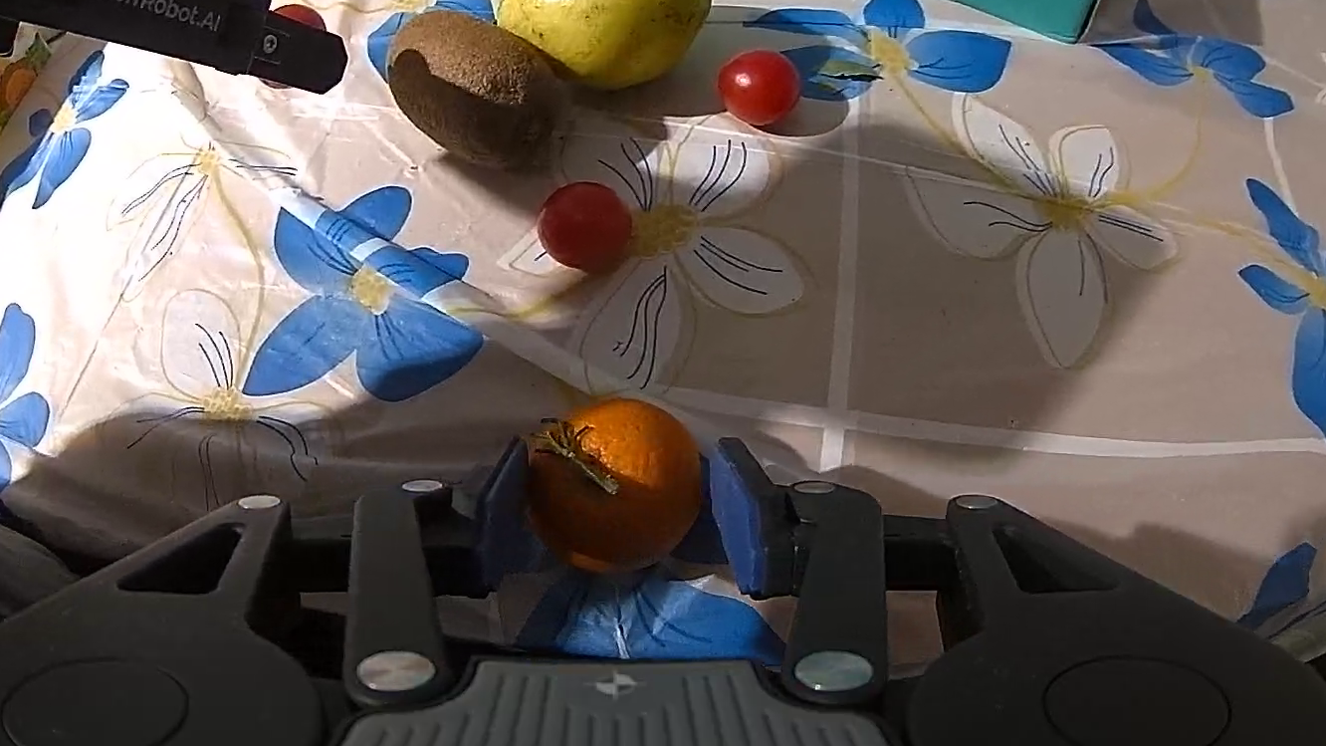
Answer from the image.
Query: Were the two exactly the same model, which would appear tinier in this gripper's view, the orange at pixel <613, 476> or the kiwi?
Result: The kiwi
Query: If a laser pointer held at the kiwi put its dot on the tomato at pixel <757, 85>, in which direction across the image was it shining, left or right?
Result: Right
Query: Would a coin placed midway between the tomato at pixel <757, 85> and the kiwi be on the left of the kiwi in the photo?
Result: No
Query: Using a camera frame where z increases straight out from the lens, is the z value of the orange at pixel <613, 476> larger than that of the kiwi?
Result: No
